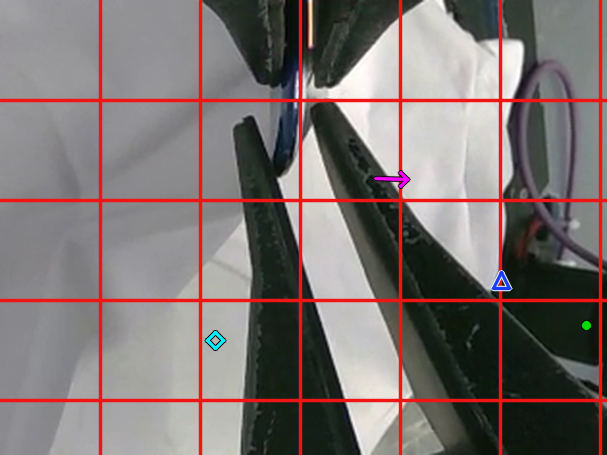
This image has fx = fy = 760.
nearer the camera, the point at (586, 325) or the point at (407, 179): The point at (407, 179).
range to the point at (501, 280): 521 millimetres.
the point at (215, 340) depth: 304 millimetres.
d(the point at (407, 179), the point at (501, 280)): 165 millimetres.
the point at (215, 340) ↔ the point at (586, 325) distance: 282 millimetres.
